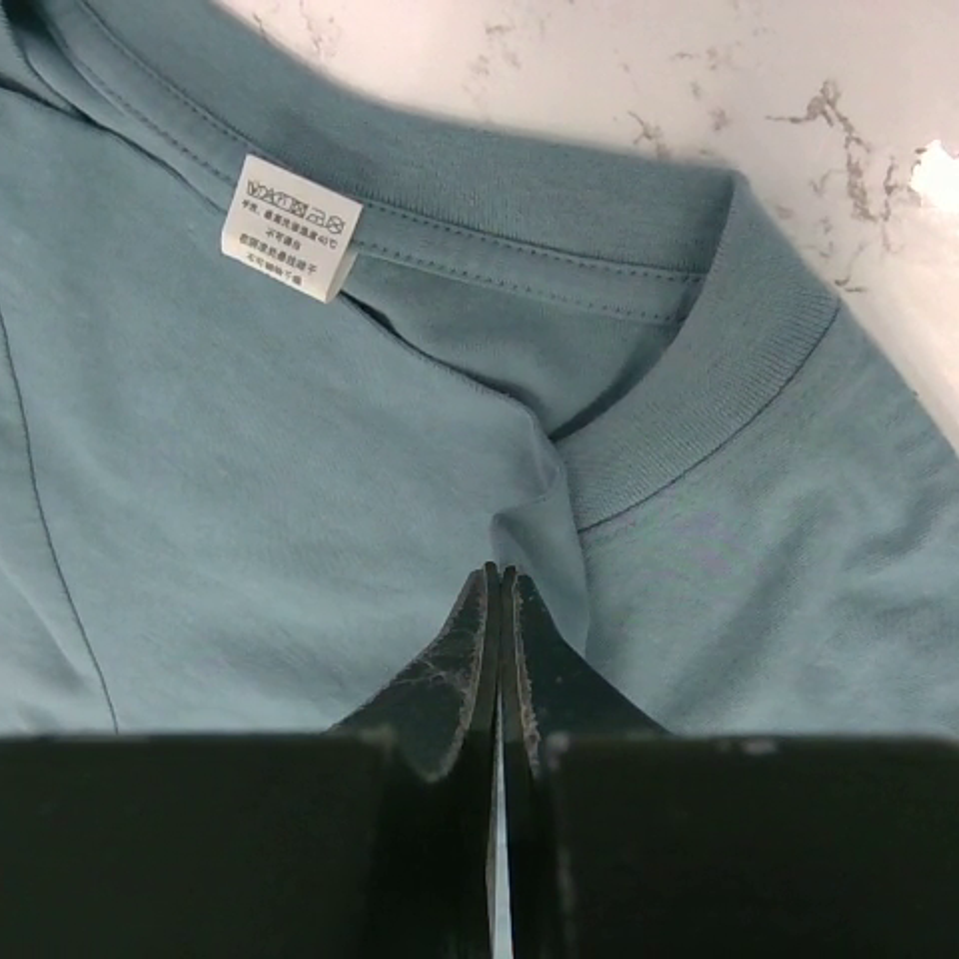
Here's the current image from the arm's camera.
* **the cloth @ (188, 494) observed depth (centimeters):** 21
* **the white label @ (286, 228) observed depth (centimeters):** 15
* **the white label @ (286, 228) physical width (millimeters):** 26
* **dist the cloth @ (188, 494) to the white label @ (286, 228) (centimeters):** 9
